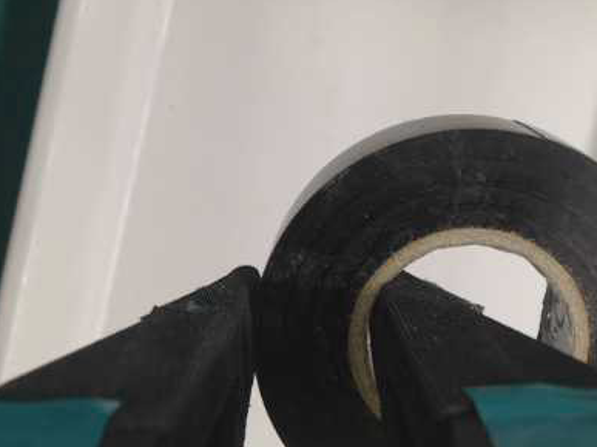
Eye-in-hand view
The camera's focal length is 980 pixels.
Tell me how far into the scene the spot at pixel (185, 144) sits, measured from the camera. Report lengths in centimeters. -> About 36.2 cm.
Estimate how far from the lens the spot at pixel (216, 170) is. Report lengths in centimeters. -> About 36.1 cm.
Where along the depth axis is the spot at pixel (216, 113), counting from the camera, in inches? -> About 14.2 in.
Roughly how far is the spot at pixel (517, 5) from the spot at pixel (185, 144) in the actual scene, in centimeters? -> About 12.9 cm.
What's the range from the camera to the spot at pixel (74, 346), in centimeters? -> About 14.3 cm.
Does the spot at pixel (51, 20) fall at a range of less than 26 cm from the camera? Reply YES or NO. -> NO.
